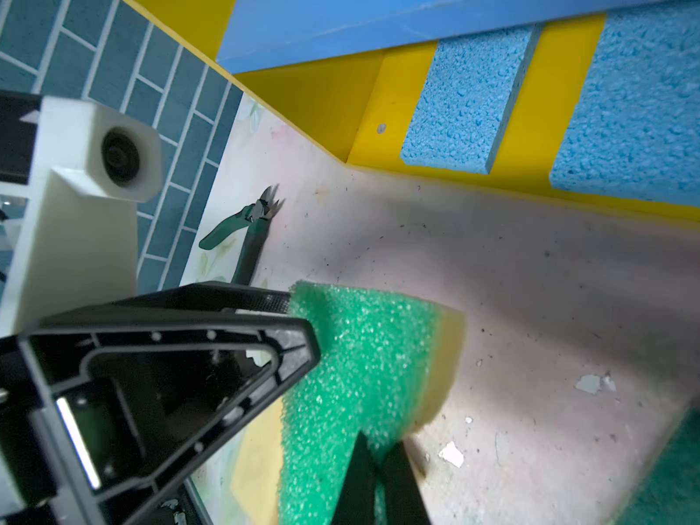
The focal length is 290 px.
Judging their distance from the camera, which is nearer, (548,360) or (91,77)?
(548,360)

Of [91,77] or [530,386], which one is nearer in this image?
[530,386]

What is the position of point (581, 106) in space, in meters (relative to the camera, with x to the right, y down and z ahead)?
(0.132, -0.083, 0.160)

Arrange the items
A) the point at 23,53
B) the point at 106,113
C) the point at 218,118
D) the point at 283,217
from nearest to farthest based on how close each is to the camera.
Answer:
the point at 106,113, the point at 283,217, the point at 23,53, the point at 218,118

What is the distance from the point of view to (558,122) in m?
0.18

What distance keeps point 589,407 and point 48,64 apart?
0.67 meters

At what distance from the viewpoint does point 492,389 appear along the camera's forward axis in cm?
18.3

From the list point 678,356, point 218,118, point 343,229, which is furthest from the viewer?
point 218,118

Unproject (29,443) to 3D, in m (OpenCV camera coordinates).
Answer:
(-0.084, 0.045, 0.084)

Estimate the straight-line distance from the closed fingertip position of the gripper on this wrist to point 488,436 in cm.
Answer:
13.0

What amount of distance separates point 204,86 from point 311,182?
34.8 centimetres

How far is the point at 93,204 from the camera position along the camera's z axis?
11.7cm

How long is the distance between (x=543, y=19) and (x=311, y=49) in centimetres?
10.4

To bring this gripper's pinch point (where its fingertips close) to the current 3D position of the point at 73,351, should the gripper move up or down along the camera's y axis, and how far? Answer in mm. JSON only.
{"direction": "up", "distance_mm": 31}

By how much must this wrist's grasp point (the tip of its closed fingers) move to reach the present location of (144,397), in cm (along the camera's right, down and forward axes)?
(-7.3, -1.3, 0.8)

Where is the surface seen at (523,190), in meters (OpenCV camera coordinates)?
(0.120, -0.046, 0.194)

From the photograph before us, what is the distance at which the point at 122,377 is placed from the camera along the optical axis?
96mm

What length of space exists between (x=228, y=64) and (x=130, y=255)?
140mm

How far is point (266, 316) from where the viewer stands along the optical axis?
0.337ft

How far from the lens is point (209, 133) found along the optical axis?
57.3cm

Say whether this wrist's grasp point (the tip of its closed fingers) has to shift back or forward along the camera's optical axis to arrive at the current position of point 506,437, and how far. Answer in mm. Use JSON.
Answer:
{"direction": "forward", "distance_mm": 80}

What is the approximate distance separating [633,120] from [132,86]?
613 mm

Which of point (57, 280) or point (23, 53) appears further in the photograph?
point (23, 53)

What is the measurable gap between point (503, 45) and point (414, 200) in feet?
0.38

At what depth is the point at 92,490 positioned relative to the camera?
0.272 ft

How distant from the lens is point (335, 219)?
12.40 inches

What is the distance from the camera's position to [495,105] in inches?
7.73
